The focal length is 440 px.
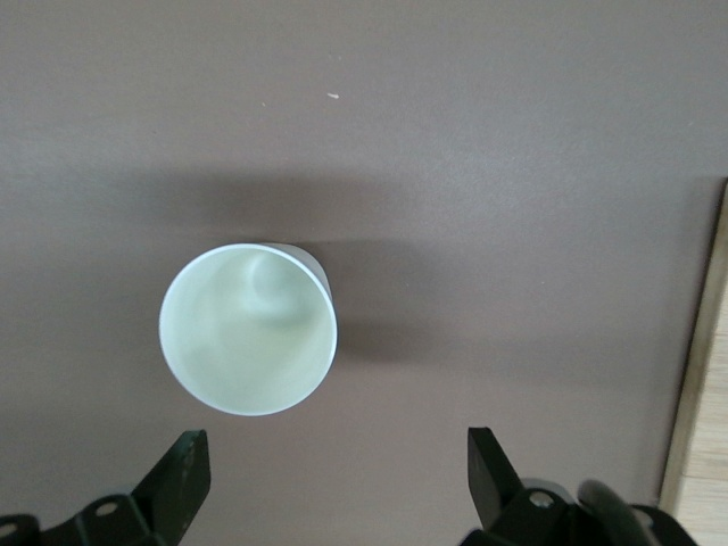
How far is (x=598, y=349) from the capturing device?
272 mm

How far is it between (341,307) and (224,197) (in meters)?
0.095

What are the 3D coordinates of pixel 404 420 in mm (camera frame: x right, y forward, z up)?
(24, 282, -93)

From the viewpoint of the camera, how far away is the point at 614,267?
0.860ft

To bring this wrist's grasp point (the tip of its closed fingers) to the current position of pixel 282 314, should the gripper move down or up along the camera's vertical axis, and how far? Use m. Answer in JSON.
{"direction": "up", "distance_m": 0.035}

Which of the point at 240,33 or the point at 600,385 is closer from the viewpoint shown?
the point at 240,33

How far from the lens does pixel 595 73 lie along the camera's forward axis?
0.242 meters

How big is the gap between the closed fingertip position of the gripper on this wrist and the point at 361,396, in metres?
0.117

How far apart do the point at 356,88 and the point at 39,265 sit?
0.217 meters

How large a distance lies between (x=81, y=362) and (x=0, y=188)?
0.113 metres

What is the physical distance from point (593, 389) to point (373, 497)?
159mm

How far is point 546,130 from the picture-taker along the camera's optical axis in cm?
24.8

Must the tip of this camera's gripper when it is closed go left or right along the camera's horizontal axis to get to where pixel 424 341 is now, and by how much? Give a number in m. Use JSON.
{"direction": "right", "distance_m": 0.047}

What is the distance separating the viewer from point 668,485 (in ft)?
0.927

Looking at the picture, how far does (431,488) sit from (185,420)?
0.167 metres

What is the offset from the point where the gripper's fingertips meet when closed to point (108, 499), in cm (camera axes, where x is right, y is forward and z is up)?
(-5.2, -5.8, 0.5)

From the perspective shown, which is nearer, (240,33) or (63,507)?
(240,33)

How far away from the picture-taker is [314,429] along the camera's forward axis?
0.930ft

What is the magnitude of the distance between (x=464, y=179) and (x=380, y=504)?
0.218m

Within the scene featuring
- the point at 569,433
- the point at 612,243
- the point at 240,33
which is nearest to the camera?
the point at 240,33

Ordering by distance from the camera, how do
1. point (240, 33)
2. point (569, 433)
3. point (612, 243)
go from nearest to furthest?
point (240, 33), point (612, 243), point (569, 433)

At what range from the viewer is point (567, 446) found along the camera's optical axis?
28.4 cm

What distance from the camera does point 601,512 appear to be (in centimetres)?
10.3

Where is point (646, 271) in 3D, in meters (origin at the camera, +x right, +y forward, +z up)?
(0.168, 0.262, 0.002)

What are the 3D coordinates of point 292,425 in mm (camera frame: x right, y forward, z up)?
(-47, 283, -97)

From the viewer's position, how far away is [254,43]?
0.788 feet

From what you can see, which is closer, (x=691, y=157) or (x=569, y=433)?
(x=691, y=157)
